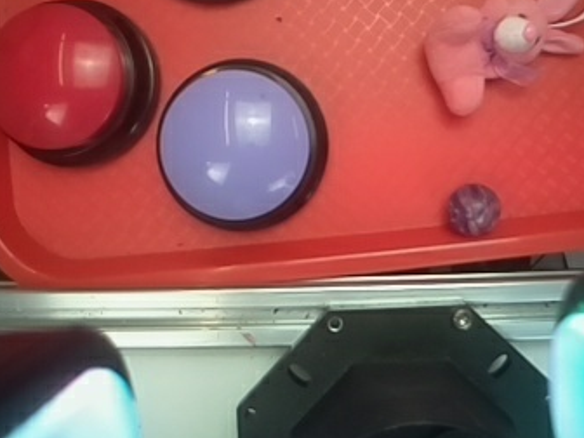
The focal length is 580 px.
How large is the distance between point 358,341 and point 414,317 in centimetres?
2.9

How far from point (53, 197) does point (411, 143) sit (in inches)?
7.63

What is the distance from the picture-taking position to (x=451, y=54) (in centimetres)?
26.6

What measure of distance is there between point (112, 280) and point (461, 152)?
0.193 m

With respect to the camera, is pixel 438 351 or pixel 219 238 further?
pixel 219 238

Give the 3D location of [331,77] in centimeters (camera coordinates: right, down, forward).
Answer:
(2.0, -7.5, 29.9)

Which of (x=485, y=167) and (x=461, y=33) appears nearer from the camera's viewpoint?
(x=461, y=33)

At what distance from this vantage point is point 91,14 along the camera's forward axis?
28.2cm

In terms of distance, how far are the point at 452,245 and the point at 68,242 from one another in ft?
0.667

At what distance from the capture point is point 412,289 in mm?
288

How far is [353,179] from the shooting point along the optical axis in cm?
30.2

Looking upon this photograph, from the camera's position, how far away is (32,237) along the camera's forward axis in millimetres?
321

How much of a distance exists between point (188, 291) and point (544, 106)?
0.210 metres

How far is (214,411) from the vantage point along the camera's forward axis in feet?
1.012

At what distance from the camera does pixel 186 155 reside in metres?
0.278

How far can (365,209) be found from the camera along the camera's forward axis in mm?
303

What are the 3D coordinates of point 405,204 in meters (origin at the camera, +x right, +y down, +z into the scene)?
(0.059, -0.007, 0.301)

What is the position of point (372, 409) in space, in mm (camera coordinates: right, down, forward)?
(31, 73, 224)

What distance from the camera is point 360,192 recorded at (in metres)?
0.302

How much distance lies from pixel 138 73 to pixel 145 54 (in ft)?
0.045

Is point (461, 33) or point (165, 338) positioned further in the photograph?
point (165, 338)
